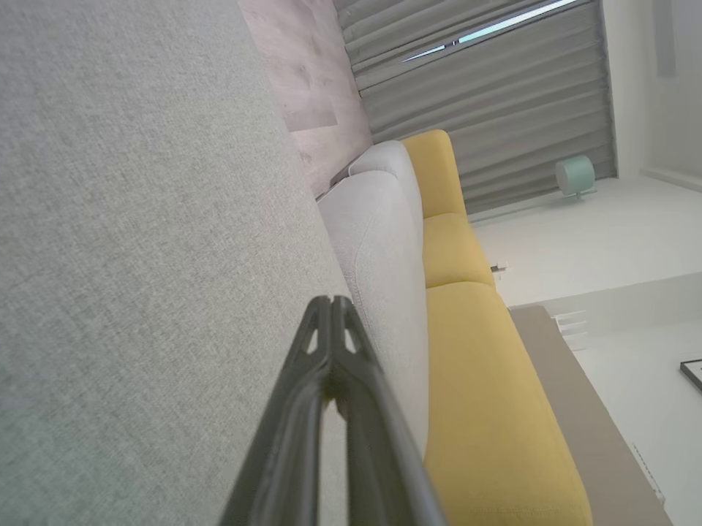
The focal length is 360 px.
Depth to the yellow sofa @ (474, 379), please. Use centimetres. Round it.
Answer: about 110 cm
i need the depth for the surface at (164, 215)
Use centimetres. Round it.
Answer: about 16 cm
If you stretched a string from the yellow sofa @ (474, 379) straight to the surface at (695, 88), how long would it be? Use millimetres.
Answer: about 3026 mm
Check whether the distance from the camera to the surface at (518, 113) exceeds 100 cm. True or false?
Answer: true
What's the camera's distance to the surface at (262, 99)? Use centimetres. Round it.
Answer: about 32 cm
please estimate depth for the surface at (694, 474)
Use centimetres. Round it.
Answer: about 117 cm
